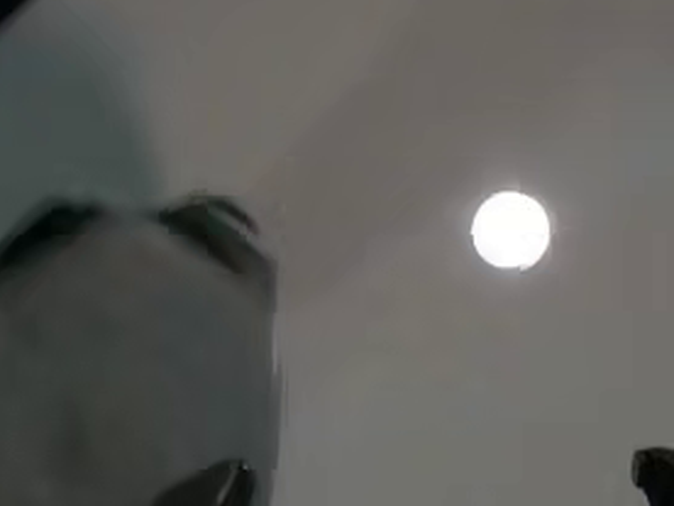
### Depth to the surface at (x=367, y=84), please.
60.3 cm

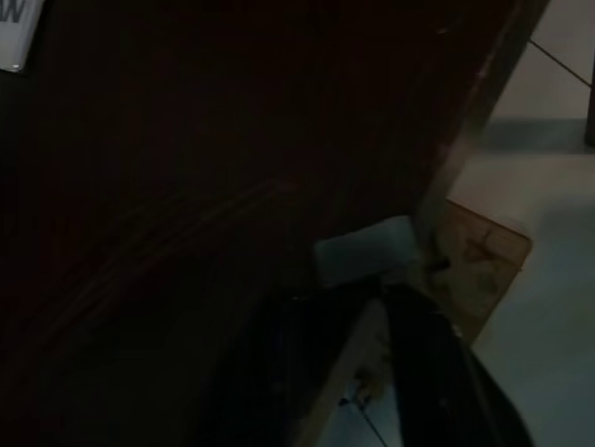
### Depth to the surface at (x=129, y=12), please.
17.9 cm

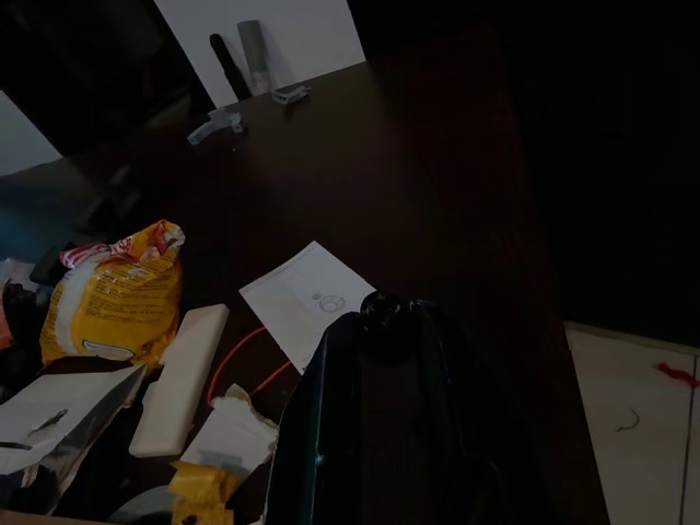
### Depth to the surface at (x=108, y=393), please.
21.8 cm

